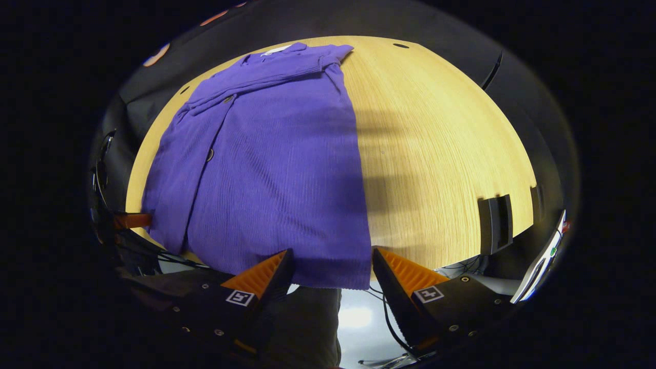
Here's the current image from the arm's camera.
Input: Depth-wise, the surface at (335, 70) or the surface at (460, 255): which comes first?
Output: surface at (460, 255)
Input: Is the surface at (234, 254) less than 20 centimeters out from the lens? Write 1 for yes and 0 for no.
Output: 1
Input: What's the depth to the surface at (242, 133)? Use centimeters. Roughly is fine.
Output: 17
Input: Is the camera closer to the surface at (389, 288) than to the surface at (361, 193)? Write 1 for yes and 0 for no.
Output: 1
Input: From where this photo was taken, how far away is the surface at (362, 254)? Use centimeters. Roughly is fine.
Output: 13
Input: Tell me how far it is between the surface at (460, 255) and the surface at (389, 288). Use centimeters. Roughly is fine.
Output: 10
